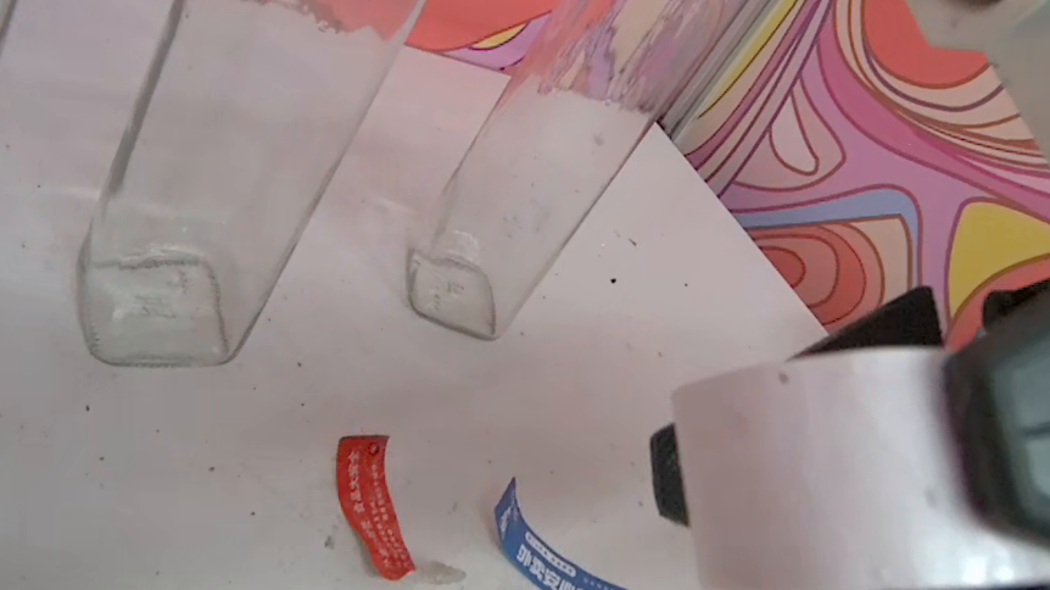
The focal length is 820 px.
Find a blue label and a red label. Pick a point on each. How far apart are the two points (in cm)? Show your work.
Blue label: pixel (546, 567), depth ≈ 33.1 cm
Red label: pixel (367, 506), depth ≈ 30.5 cm
Gap in the image plane ≈ 7.3 cm
Depth gap = 33.1 - 30.5 = 2.6 cm
Straight-line distance = √(gap in the image plane² + depth gap²) = √(7.3² + 2.6²) = 7.7 cm
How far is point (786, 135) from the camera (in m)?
0.83
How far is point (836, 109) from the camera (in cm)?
79.4
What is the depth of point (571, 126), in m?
0.36
